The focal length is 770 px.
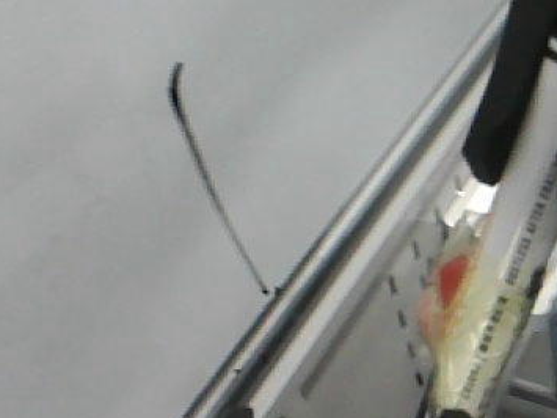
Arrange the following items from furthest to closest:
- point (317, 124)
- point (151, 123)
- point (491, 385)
point (317, 124)
point (151, 123)
point (491, 385)

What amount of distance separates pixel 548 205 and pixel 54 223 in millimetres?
219

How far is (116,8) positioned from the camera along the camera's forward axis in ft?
1.054

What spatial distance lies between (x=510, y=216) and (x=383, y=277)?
415mm

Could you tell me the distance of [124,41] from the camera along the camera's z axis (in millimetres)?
327

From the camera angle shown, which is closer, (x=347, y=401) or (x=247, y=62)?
(x=247, y=62)

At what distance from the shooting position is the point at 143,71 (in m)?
0.338

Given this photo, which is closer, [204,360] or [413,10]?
[204,360]

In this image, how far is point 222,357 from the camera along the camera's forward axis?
41.3 centimetres

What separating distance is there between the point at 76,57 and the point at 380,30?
0.762 ft

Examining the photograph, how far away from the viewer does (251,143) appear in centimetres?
40.3

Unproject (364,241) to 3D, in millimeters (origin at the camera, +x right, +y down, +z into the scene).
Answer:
(59, 22, 527)

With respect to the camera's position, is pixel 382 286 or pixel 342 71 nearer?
pixel 342 71

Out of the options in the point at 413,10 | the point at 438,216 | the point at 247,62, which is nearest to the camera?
the point at 247,62

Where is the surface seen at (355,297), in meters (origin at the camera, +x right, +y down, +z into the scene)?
(0.051, 0.059, 0.513)

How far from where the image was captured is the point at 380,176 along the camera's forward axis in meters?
0.510

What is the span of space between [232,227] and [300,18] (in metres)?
0.117

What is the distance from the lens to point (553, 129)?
0.461 ft

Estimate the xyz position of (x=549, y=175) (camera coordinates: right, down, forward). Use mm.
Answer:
(51, -6, 143)

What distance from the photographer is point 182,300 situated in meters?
0.380

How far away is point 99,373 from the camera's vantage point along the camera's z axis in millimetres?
345

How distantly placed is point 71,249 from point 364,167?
0.757 feet

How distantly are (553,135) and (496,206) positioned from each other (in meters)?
0.019
